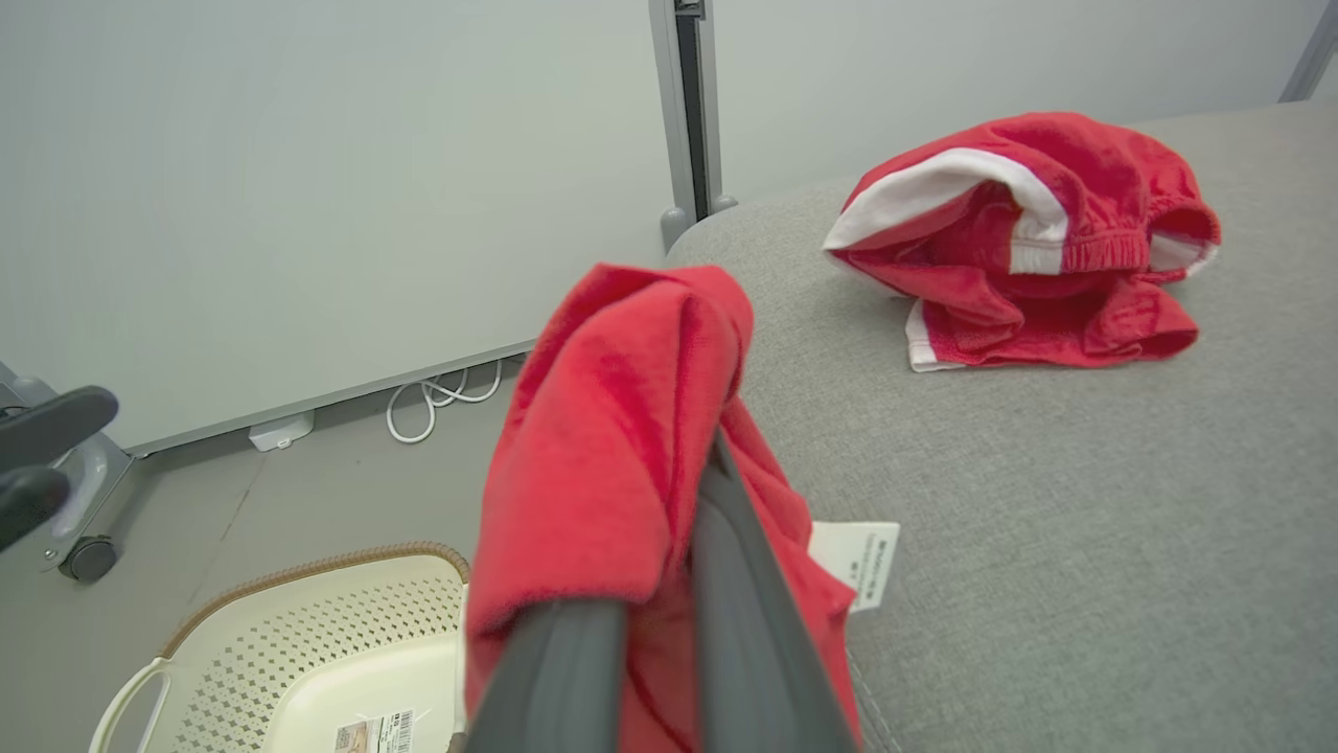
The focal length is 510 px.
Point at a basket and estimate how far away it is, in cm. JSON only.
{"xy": [314, 665], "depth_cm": 52.6}
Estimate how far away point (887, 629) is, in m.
0.192
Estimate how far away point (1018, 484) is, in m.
0.210
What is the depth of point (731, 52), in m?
0.633
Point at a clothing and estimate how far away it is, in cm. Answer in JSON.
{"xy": [1033, 221], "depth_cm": 21.4}
